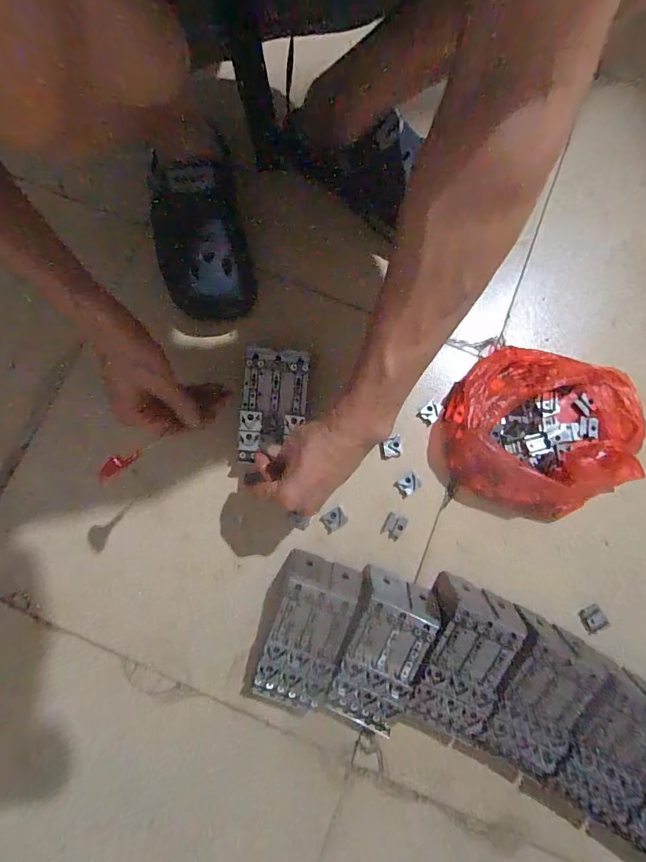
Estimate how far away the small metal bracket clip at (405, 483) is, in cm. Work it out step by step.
Edges: (398, 492), (418, 477)
Physical size ~ 3.1 cm
Size in the image = sqrt((418 - 398)**2 + (492 - 477)**2) = 25 px
Focal length ~ 390 px
Distance from the camera = focal length * physical size / size in the image = 390 * 3.1 / 25 = 48.4 cm
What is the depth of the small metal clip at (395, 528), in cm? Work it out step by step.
Edges: (402, 515), (388, 538)
Physical size ~ 3.3 cm
Size in the image = sqrt((402 - 388)**2 + (538 - 515)**2) = 27 px
Distance from the camera = focal length * physical size / size in the image = 390 * 3.3 / 27 = 47.7 cm
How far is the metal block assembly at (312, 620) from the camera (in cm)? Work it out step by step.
Edges: (326, 560), (278, 703)
Physical size ~ 16.2 cm
Size in the image = sqrt((326 - 278)**2 + (703 - 560)**2) = 151 px
Distance from the camera = focal length * physical size / size in the image = 390 * 16.2 / 151 = 41.8 cm
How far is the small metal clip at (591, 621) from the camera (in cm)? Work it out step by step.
Edges: (586, 607), (600, 631)
Physical size ~ 3.3 cm
Size in the image = sqrt((600 - 586)**2 + (631 - 607)**2) = 28 px
Distance from the camera = focal length * physical size / size in the image = 390 * 3.3 / 28 = 46.0 cm
